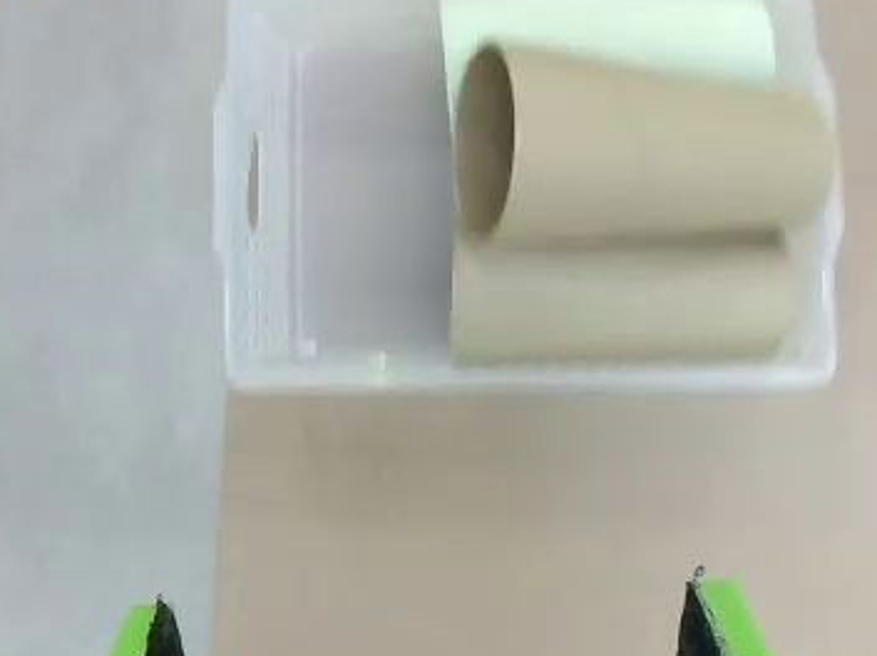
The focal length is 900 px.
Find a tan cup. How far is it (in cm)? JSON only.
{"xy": [582, 155], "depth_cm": 32.8}
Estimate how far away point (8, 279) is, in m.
1.511
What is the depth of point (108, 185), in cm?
147.8
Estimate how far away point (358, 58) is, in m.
0.494
